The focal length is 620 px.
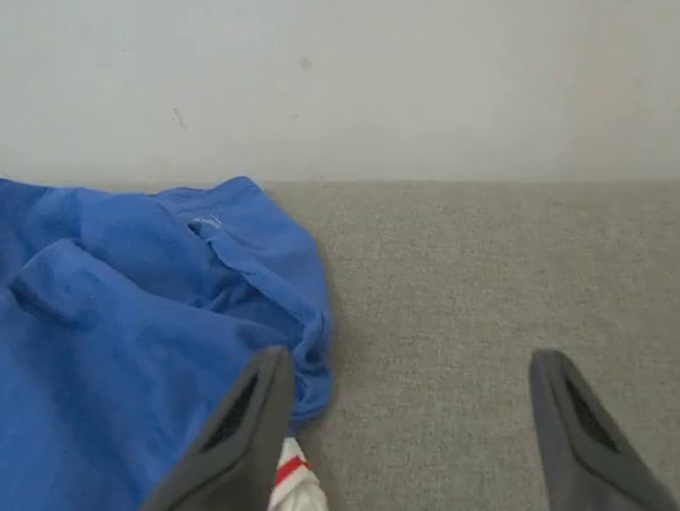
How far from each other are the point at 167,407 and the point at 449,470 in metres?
0.12

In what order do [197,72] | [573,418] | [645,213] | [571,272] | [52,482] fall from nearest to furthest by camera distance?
[573,418]
[52,482]
[571,272]
[645,213]
[197,72]

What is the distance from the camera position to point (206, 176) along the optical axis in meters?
0.62

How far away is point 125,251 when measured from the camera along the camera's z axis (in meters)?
0.35

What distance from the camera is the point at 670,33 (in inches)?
17.67

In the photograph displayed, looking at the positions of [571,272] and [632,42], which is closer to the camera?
[571,272]

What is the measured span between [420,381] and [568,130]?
327 millimetres

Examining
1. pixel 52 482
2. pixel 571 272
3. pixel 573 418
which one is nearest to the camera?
pixel 573 418

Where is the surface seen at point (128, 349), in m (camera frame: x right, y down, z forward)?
(-0.092, 0.042, 0.283)

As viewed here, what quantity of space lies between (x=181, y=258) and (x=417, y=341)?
13.1cm

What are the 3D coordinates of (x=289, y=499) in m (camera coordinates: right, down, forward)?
(-0.018, 0.088, 0.223)

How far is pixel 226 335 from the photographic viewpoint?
0.27m

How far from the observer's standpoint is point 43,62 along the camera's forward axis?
0.58 m

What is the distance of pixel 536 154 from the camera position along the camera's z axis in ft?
1.75

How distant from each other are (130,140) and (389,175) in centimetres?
24.6

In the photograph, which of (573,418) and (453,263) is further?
(453,263)

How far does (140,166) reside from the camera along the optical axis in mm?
632

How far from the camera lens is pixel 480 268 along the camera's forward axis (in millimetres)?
340

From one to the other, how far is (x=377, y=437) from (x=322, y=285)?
9.4 cm

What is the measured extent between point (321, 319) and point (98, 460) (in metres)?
0.10

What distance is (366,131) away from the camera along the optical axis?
556 millimetres

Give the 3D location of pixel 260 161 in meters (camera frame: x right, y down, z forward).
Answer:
(-0.074, -0.087, 0.599)

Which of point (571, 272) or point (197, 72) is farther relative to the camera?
point (197, 72)
